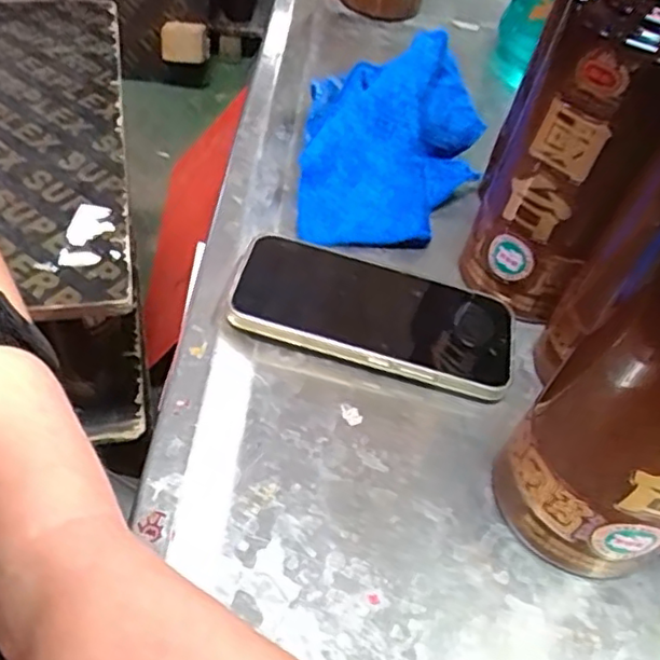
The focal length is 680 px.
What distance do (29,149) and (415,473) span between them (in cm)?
60.5

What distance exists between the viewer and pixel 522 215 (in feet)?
1.242

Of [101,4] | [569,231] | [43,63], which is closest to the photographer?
[569,231]

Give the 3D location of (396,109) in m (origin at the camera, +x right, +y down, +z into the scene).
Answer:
(0.043, -0.147, 0.476)

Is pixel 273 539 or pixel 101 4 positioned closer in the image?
pixel 273 539

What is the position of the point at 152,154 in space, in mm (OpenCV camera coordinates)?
(-408, -397, 1571)

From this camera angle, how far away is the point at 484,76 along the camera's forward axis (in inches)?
25.73

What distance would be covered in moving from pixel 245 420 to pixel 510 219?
184mm

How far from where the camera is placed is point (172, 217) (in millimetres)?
1481

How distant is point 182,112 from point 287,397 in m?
1.566

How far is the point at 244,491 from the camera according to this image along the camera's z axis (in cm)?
30.8

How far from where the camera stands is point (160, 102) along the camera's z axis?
176.4 centimetres

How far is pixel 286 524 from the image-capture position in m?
0.299

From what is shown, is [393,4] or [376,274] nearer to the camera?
[376,274]

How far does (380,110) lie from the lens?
18.78 inches

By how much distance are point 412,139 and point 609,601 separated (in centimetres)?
30.8

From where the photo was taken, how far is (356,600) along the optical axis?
0.918ft

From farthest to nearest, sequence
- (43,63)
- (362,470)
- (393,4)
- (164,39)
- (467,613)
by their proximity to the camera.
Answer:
(164,39) → (43,63) → (393,4) → (362,470) → (467,613)

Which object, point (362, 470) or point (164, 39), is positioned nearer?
point (362, 470)

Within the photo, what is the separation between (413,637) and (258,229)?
25.9 cm

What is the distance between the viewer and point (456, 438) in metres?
0.352

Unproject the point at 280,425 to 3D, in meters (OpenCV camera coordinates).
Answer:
(-0.025, 0.048, 0.336)

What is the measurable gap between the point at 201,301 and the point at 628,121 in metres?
0.223
